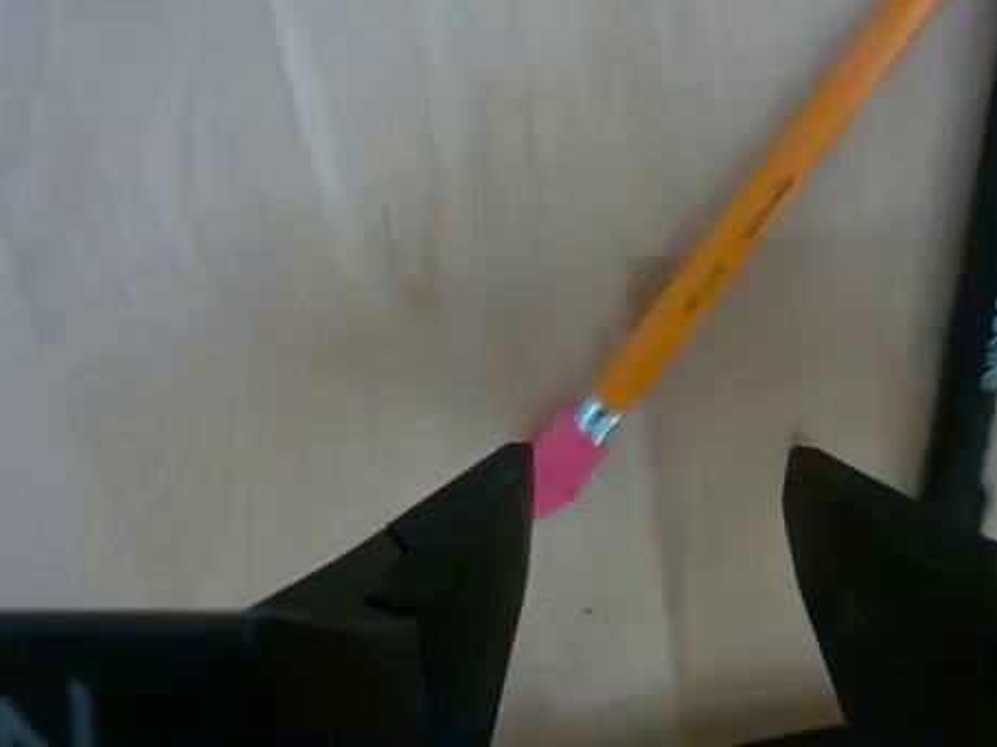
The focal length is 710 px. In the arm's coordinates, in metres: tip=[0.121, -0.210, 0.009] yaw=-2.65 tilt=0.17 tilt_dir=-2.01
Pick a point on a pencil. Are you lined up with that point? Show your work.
Pencil: pixel (770, 200)
Spot straight below the gripper: (640, 440)
Offset right in the image ≈ 0.019 m
Offset up in the image ≈ 0.042 m
Image right, in the arm's axes = (cos(yaw), sin(yaw)) = (cos(-2.65), sin(-2.65)) = (-0.882, -0.472)
Image up, in the arm's axes = (-sin(yaw), cos(yaw)) = (0.472, -0.882)
Move = offset right × image right + offset up × image up = 0.019 × (-0.882, -0.472) + 0.042 × (0.472, -0.882) = (0.003, -0.046) m
Target = tip + move = (0.121, -0.210) + (0.003, -0.046) = (0.124, -0.256) m
Distance to move = √(0.003² + (-0.046)²) = 0.046 m
Lined up (within 0.02 m)? 0.046 ≥ 0.02, so no
